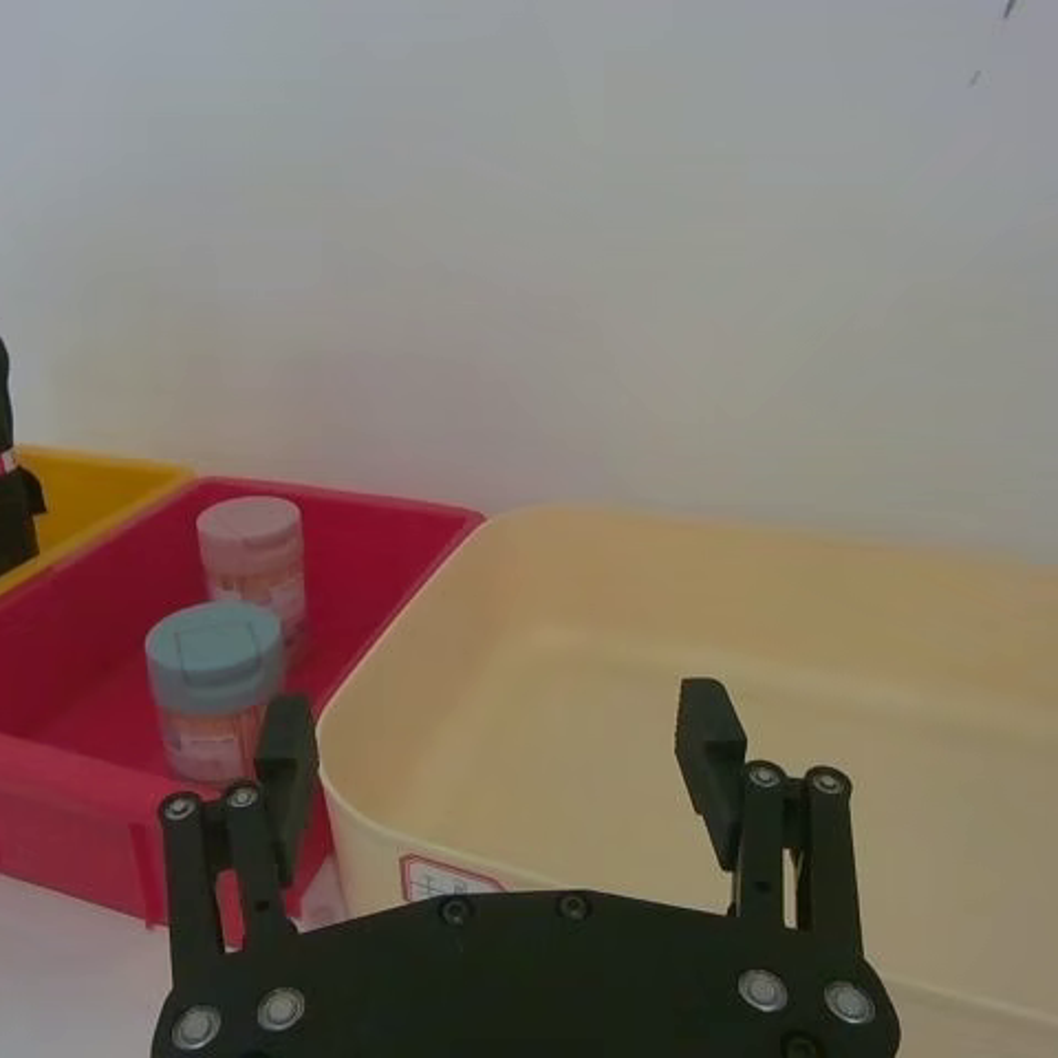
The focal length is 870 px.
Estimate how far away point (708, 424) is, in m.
0.473
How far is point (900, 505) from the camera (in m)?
0.456
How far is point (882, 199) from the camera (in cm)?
40.0
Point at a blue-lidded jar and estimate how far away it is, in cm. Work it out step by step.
Pixel: (214, 655)
Edge pixels: (214, 602), (214, 783)
Size in pixels = 783 - 602 = 181 px
Real size ≈ 6.7 cm
Depth = focal length × real size / size in pixels = 870 × 6.7 / 181 = 32.2 cm
